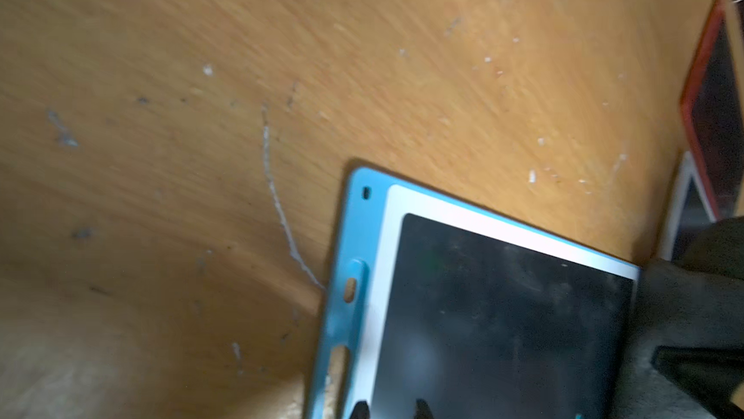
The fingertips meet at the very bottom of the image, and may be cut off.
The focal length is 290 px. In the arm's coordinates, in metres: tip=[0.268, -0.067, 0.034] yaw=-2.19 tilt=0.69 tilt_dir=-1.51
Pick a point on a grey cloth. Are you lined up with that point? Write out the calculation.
Grey cloth: at (694, 308)
Going straight down, the gripper lands at: (352, 382)
Error right in the picture ≈ 0.227 m
Error up in the picture ≈ 0.008 m
Picture right, in the arm's axes = (cos(yaw), sin(yaw)) = (cos(-2.19), sin(-2.19)) = (-0.580, -0.814)
Picture up, in the arm's axes = (-sin(yaw), cos(yaw)) = (0.814, -0.580)
Move = error right · picture right + error up · picture up = 0.227 · (-0.580, -0.814) + 0.008 · (0.814, -0.580) = (-0.125, -0.189) m
Goal = tip + move = (0.268, -0.067) + (-0.125, -0.189) = (0.143, -0.256) m
Length of the move = √((-0.125)² + (-0.189)²) = 0.227 m
Lined up (within 0.02 m)? 0.227 ≥ 0.02, so no
